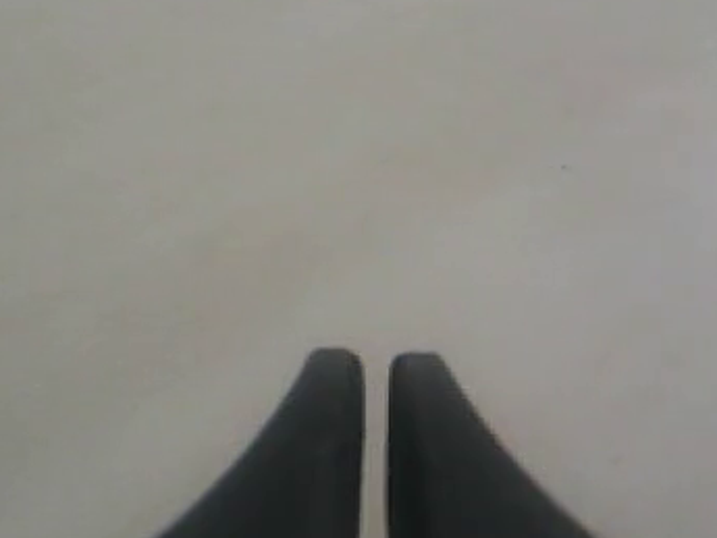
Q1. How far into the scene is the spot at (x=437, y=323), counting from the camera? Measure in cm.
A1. about 38.7cm

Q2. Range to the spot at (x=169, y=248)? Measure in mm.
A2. about 409mm

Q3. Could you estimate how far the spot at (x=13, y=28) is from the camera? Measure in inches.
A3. about 20.5in

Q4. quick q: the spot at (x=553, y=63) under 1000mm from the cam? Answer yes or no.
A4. yes

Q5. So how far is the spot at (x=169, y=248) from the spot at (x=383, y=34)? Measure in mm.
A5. about 201mm

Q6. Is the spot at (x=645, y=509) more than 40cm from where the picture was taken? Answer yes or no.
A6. no

